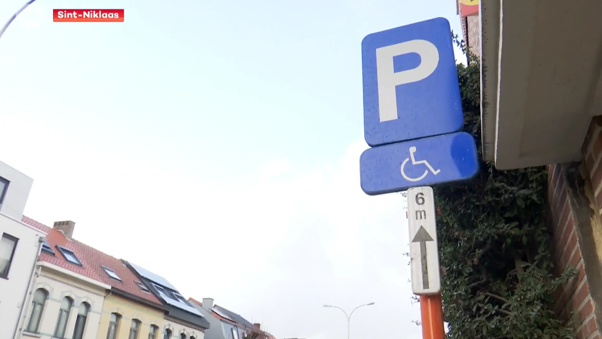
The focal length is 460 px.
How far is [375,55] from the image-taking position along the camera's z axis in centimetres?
251

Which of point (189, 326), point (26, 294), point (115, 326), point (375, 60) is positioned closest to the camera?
point (375, 60)

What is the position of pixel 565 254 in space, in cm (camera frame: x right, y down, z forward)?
(152, 49, 262)

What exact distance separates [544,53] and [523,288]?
1.94 meters

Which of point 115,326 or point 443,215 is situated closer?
point 443,215

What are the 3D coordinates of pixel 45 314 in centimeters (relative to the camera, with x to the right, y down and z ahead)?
(-1033, 585, 1875)

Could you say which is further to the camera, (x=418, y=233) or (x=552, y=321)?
(x=552, y=321)

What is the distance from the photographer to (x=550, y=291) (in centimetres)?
287

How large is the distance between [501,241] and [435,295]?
6.30 feet

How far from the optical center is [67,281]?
780 inches

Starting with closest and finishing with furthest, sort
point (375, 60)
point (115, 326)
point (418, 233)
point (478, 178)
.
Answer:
point (418, 233), point (375, 60), point (478, 178), point (115, 326)

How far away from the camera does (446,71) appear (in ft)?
7.54

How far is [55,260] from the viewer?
66.2 ft

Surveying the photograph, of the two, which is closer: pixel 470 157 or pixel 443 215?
pixel 470 157

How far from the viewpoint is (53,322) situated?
1911cm

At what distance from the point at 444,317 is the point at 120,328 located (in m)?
22.4

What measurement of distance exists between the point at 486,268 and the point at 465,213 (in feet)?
1.51

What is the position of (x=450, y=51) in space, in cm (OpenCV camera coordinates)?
(77, -61, 237)

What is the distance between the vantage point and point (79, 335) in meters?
20.5

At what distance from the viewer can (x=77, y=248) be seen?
78.1 feet

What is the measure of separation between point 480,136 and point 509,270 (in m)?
1.07

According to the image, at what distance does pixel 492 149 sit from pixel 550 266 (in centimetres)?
132

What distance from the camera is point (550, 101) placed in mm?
1810
